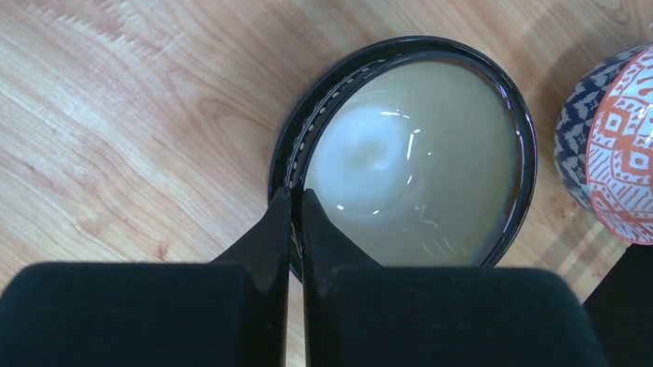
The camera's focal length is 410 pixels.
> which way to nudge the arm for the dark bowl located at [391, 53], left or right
right
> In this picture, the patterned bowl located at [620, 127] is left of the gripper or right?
right
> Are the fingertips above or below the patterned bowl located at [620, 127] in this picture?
Below.
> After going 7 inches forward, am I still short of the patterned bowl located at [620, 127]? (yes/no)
No.
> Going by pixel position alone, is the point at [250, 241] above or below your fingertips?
Below.
